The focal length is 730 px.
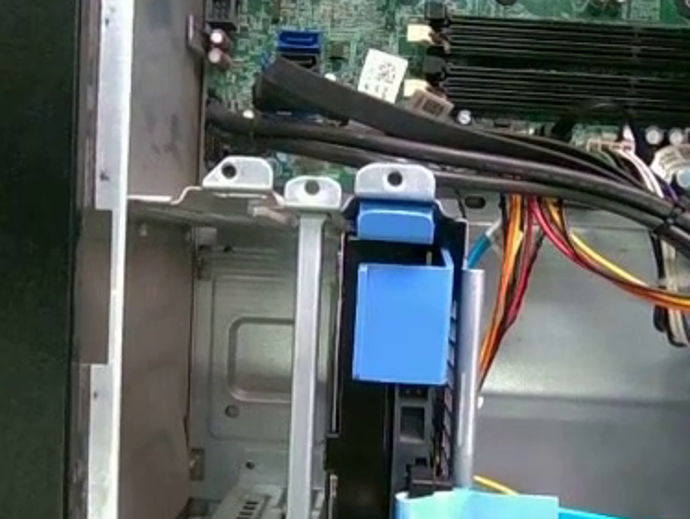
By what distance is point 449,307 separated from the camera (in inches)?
6.36

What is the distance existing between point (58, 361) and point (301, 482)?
0.059 meters

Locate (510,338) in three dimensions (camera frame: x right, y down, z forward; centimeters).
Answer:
(7.2, 3.5, 31.5)

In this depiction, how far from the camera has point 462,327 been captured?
0.169 metres

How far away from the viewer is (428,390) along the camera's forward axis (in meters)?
0.164

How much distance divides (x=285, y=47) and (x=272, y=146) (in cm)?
6.5

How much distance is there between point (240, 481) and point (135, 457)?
8.9cm

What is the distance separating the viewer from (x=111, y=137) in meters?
0.154

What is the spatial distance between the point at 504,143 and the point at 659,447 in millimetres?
169

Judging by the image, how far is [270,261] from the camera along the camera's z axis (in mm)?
317

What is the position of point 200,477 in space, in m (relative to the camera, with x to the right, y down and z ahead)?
(-0.063, 0.095, 0.316)

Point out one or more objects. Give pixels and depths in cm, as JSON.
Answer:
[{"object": "disk", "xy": [397, 410], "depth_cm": 16.3}]

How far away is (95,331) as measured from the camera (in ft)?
0.503

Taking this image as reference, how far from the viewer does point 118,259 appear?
156mm

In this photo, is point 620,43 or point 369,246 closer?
point 369,246

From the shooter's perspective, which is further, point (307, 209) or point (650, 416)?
point (650, 416)

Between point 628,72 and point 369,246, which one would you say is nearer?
point 369,246

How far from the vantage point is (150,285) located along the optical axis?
0.257 meters
